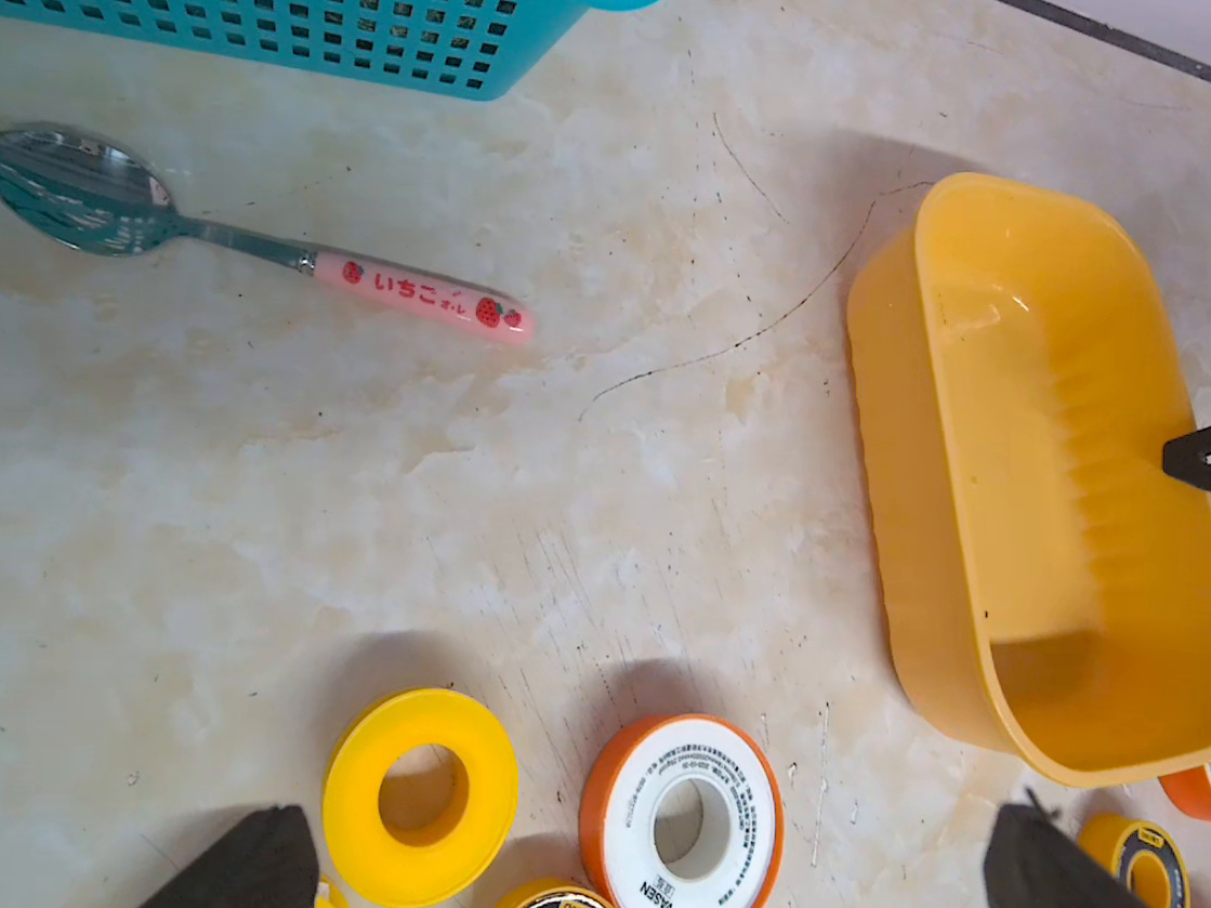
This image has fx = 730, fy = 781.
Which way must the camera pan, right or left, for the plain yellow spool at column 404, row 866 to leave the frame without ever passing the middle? right
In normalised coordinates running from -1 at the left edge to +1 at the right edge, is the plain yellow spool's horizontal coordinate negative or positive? negative
